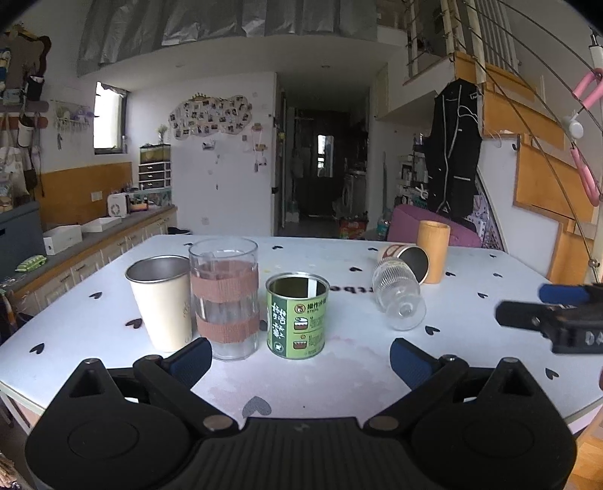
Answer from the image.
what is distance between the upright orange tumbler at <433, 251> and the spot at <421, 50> Around 210.4 cm.
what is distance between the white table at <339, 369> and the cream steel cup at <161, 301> Around 21.2 cm.
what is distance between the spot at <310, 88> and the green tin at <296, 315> Around 342.8 cm.
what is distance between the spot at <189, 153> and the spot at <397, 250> Around 274.4 cm.
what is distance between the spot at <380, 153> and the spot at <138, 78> Around 255.4 cm.
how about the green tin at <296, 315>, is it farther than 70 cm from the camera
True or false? False.
